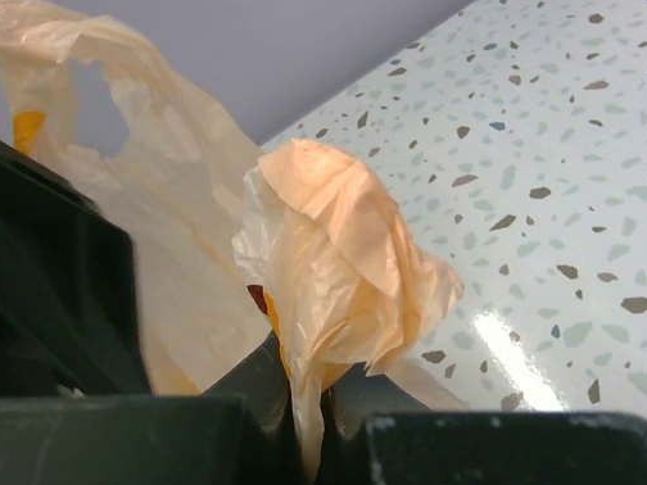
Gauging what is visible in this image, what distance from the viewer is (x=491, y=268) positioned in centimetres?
46.2

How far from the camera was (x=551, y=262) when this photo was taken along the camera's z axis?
0.439 metres

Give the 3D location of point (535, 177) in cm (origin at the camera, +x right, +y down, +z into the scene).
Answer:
(20.7, -6.3, 49.6)

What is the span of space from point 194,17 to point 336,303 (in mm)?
669

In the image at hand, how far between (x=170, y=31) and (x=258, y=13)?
0.120m

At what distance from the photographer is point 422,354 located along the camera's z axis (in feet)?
1.457

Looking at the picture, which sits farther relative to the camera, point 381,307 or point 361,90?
point 361,90

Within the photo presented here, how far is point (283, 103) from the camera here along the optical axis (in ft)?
2.548

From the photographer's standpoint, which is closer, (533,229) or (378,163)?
(533,229)

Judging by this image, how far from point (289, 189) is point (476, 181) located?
0.463 meters

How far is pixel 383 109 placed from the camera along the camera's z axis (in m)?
0.666

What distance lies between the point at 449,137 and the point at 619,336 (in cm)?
28.7

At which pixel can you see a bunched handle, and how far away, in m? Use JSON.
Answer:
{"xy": [343, 258], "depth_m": 0.089}

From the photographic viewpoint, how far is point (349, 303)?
0.089 meters

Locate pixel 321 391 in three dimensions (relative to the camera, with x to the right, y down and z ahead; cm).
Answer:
(0.0, 2.6, 8.6)

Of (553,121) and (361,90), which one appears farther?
(361,90)

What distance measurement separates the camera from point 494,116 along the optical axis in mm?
568

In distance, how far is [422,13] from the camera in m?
0.756
